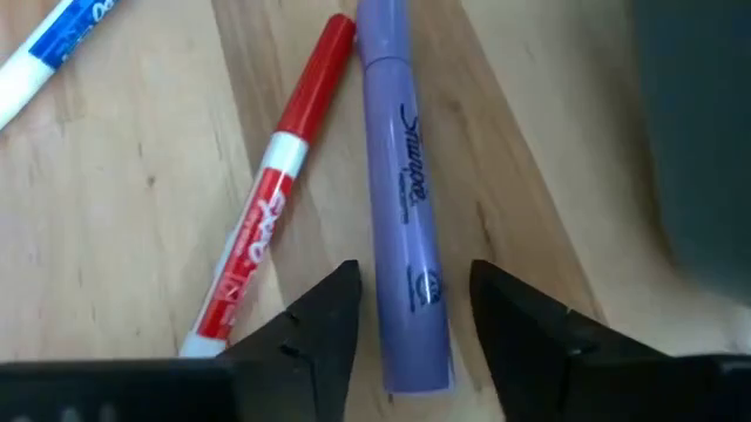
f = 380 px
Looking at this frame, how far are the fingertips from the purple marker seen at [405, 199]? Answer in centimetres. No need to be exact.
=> 3 centimetres
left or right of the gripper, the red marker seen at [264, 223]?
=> left
